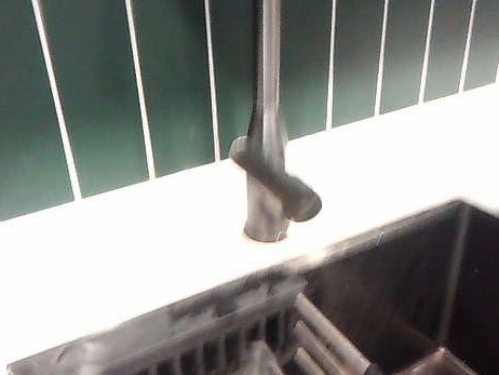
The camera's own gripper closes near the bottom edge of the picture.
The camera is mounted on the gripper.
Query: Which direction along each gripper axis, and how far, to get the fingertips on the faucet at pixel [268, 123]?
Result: right 1.9 inches, down 4.1 inches and forward 13.7 inches
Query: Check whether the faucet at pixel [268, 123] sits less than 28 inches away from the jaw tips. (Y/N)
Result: Y
